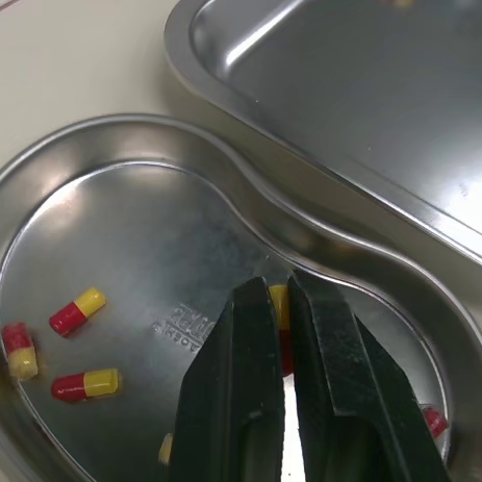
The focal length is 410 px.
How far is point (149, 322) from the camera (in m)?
0.14
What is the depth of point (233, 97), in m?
0.16
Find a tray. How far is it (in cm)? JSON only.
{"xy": [141, 208], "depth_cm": 15.6}
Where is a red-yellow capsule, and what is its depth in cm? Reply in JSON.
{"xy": [23, 364], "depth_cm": 12.5}
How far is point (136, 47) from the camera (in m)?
0.20
